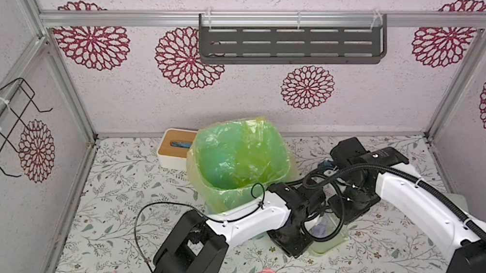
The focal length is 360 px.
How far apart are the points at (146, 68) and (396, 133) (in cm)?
85.8
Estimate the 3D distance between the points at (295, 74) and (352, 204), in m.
0.51
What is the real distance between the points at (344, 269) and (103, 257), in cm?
63.3
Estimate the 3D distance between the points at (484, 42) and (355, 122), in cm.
42.7
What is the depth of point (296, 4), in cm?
93.4
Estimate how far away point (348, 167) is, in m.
0.72
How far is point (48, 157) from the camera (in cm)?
102.6
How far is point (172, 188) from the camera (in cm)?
110.0
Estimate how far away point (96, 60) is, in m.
1.05
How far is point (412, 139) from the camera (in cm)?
123.1
